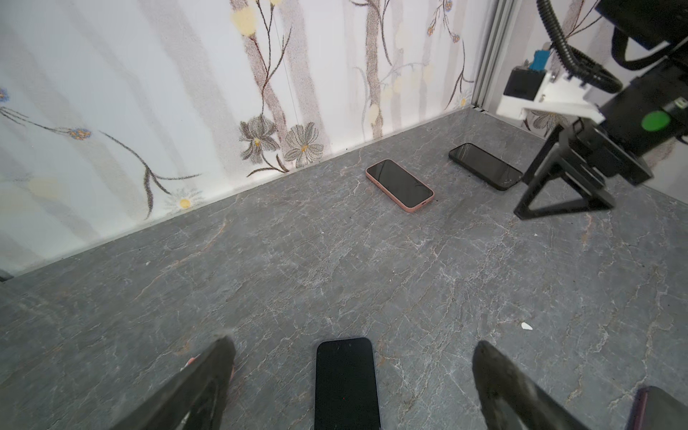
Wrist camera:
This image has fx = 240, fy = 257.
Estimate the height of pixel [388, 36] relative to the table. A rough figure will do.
20 cm
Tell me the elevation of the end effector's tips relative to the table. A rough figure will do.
23 cm
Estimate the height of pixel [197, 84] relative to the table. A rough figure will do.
19 cm
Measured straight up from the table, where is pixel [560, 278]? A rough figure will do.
0 cm
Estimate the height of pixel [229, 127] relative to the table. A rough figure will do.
11 cm
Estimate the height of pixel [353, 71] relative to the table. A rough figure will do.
15 cm
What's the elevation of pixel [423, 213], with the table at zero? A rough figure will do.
0 cm
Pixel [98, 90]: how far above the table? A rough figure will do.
21 cm
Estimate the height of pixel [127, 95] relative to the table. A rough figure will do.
20 cm
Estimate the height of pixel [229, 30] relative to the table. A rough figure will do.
26 cm
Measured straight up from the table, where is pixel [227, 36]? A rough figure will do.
25 cm
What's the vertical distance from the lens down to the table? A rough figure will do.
33 cm
